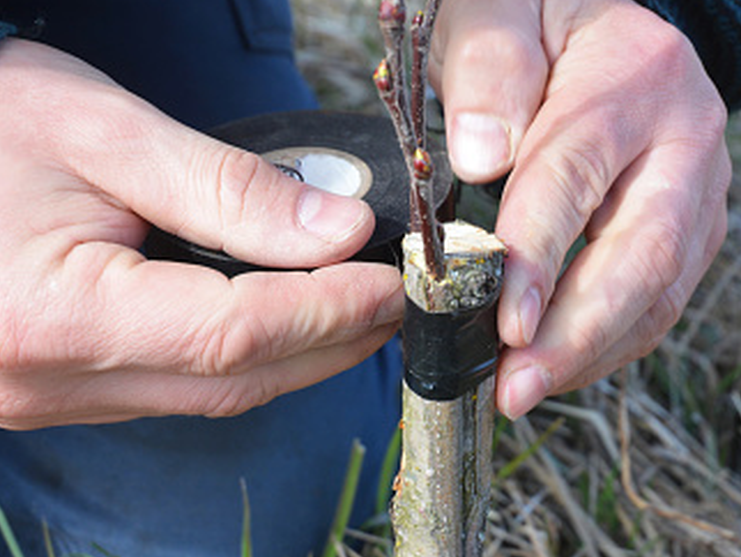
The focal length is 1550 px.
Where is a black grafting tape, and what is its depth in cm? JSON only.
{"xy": [323, 166], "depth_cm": 38.7}
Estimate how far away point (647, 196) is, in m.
0.375
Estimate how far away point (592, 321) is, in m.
0.355
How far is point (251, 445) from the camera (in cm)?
47.8
